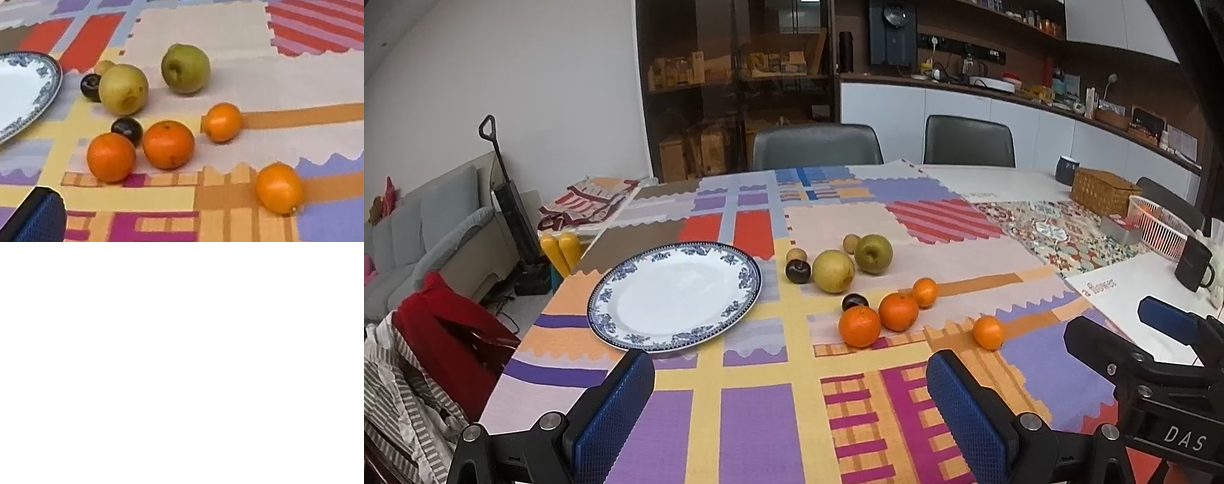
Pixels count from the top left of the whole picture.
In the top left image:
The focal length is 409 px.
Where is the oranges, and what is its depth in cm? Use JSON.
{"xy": [278, 185], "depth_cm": 26.6}
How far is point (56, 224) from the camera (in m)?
0.099
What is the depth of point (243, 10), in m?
0.583
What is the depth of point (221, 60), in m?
0.464
